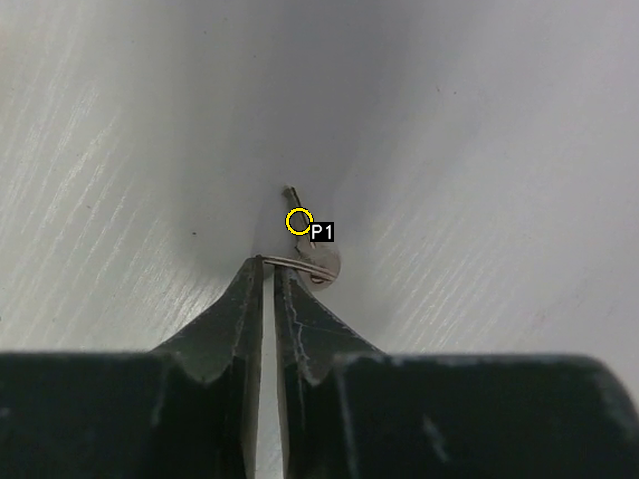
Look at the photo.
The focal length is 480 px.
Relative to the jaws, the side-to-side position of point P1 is 0.01 meters right.
